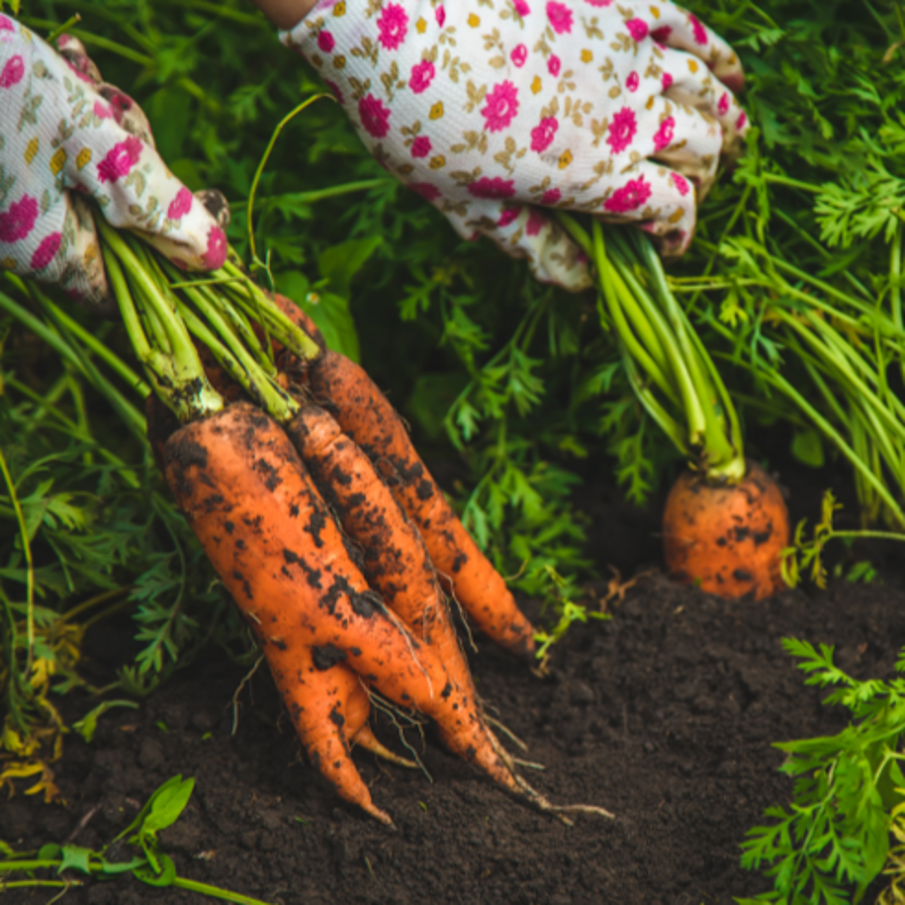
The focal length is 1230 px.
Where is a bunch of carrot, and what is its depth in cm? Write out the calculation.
Location: (314, 518)
Opposite edges: (98, 218), (558, 811)
Size in pixels = sqrt((558 - 98)^2 + (811 - 218)^2) = 750 px
Actual size ≈ 26.0 cm
Depth = focal length * actual size / size in pixels = 1230 * 26.0 / 750 = 42.6 cm
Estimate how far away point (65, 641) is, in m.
0.474
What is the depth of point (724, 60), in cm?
48.7
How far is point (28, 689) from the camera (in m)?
0.438
